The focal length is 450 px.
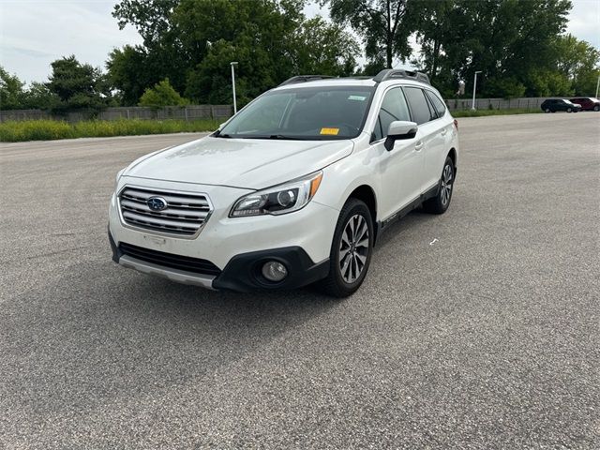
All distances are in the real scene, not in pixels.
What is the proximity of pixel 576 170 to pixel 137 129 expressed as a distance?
24.7 m

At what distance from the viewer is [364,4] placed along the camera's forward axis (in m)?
57.6

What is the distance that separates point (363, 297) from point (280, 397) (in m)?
1.40

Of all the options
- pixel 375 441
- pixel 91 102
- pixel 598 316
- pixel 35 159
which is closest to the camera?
pixel 375 441

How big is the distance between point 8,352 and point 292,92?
3.49 metres

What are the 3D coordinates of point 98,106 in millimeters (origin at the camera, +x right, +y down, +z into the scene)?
(-19693, -11614, 43688)

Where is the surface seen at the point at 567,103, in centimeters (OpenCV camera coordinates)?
(3013, -1367, 5022)

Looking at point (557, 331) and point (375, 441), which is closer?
point (375, 441)

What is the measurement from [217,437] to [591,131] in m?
24.0

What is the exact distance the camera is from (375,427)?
7.47 ft

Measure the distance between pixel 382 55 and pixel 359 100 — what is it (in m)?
61.1

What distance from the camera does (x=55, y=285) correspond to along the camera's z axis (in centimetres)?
411

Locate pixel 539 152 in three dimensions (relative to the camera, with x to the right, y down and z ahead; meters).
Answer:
(7.09, -2.15, 13.21)

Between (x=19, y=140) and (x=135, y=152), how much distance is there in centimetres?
1187

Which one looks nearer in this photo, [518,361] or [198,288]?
[518,361]

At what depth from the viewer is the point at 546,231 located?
18.0ft

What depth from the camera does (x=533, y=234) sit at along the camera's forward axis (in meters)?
5.36

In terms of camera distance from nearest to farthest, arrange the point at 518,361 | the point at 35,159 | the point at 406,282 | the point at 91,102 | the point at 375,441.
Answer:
the point at 375,441
the point at 518,361
the point at 406,282
the point at 35,159
the point at 91,102

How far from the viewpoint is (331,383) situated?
8.62 ft

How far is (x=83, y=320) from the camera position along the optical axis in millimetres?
3447

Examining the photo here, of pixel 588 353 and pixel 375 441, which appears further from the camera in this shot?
pixel 588 353

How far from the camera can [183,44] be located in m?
55.6

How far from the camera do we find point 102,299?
3.80 metres
